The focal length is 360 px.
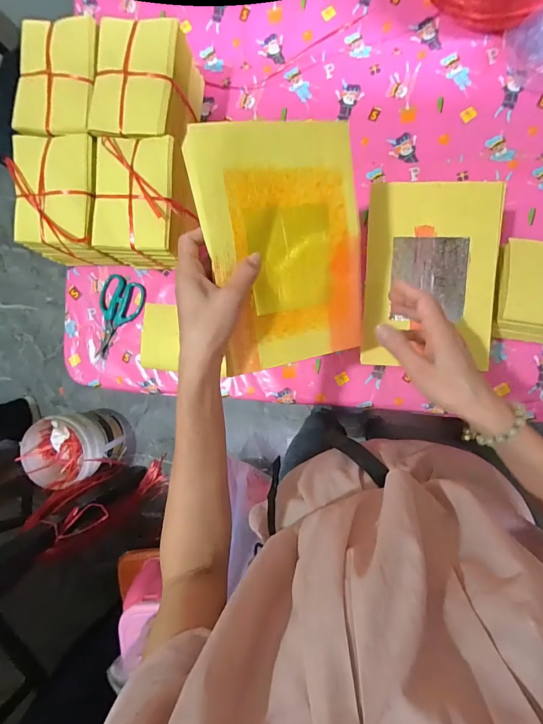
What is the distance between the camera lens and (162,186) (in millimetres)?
519

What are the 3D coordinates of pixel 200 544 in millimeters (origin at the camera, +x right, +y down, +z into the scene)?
(-68, 174, 348)

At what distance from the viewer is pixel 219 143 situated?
1.063ft

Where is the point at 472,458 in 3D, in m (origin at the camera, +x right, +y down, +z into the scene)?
(0.249, 0.119, 0.450)

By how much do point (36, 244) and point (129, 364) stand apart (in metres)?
0.24

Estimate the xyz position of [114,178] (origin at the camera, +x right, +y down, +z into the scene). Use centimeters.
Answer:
(-22.5, -26.4, 52.3)

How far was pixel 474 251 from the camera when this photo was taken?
0.45 metres

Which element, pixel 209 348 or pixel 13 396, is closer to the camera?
pixel 209 348

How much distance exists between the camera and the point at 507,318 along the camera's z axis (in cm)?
47.5

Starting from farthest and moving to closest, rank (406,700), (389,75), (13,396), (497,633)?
(13,396), (389,75), (497,633), (406,700)

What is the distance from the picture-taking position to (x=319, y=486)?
0.47 metres

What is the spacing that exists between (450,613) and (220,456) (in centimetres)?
21.9

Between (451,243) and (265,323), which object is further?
(451,243)

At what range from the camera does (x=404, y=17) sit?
579 millimetres

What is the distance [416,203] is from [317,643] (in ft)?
1.52

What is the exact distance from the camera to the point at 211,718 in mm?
192

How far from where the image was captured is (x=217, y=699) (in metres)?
0.20

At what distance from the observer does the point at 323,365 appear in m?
0.62

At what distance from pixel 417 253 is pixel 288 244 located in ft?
0.64

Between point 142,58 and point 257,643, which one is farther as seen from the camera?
point 142,58

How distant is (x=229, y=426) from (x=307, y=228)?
1120mm

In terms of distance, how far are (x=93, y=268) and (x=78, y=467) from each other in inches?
34.95

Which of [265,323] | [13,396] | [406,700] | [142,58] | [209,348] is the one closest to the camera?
[406,700]
